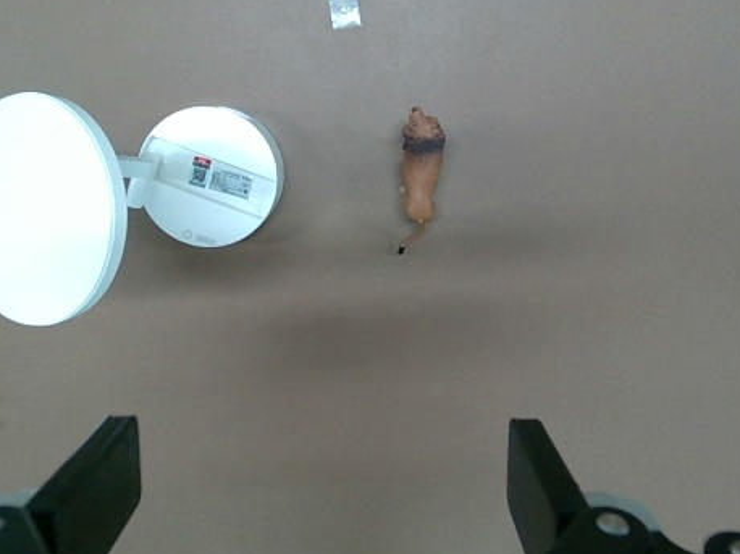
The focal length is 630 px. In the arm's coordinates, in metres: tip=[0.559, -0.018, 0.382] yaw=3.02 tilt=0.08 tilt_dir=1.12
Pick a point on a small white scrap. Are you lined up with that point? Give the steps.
Small white scrap: pixel (344, 7)
Where the gripper would land: (364, 195)
Error right in the picture ≈ -0.015 m
Error up in the picture ≈ 0.160 m
Picture right, in the arm's axes = (cos(yaw), sin(yaw)) = (cos(3.02), sin(3.02)) = (-0.993, 0.121)
Picture up, in the arm's axes = (-sin(yaw), cos(yaw)) = (-0.121, -0.993)
Move = error right * picture right + error up * picture up = -0.015 * (-0.993, 0.121) + 0.160 * (-0.121, -0.993) = (-0.004, -0.161) m
Target = tip + move = (0.559, -0.018) + (-0.004, -0.161) = (0.555, -0.179) m
Length of the move = sqrt((-0.004)^2 + (-0.161)^2) = 0.161 m
Lined up (within 0.02 m)? 0.161 >= 0.02, so no
